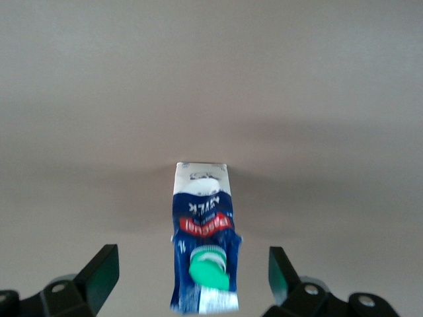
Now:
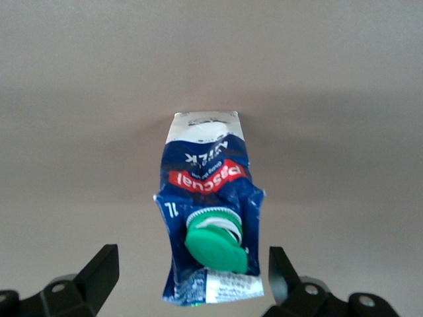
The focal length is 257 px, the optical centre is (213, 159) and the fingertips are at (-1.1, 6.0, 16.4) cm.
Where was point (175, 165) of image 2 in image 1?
[182, 213]
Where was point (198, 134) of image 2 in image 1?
[198, 188]
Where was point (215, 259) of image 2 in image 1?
[208, 282]
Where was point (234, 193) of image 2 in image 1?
[223, 238]
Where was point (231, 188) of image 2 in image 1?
[221, 234]
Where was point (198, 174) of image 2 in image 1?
[198, 221]
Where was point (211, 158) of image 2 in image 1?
[207, 210]
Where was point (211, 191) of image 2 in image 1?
[207, 235]
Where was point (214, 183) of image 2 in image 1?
[209, 229]
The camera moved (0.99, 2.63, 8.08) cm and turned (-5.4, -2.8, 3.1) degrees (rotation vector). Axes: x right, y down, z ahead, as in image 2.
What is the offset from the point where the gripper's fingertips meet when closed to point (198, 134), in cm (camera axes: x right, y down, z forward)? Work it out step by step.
Match in image 1: (198, 188)
Lens distortion: small
Without the rotation = (198, 188) rotated by (5.4, 2.8, -3.1) degrees = (212, 164)
Disparity in y = 164 - 134 = 30 px
Pixels from centre = 164 - 159 = 5 px
Depth = (focal length * move down - pixels from centre * move ahead) / disparity = (257 * 2.63 - 5 * 8.08) / 30 = (675.91 - 40.4) / 30 = 635.51 / 30 = 21.2 cm
Right of the camera = (x - centre x) * depth / focal length = (198 - 213) * 21.2 / 257 = -1.2 cm
Down from the camera = (y - centre y) * depth / focal length = (134 - 159) * 21.2 / 257 = -2.1 cm
From the fingertips = (right, down, depth) - fingertips = (-1.2, -2.1, 21.2) - (-1.1, 6.0, 16.4) = (-0.1, -8.1, 4.8) cm
If I closed now, would that point be between the fingertips? no
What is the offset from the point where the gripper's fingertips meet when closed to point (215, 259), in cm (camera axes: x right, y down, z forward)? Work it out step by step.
Match in image 1: (208, 282)
Lens distortion: small, but the parallax is too slight for a reliable depth
Depth by eye ~ 13.6 cm
Right of the camera = (x - centre x) * depth / focal length = (215 - 213) * 13.6 / 257 = 0.1 cm
Down from the camera = (y - centre y) * depth / focal length = (259 - 159) * 13.6 / 257 = 5.3 cm
From the fingertips = (right, down, depth) - fingertips = (0.1, 5.3, 13.6) - (-1.1, 6.0, 16.4) = (1.2, -0.7, -2.8) cm
If I closed now, would that point be between the fingertips? maybe
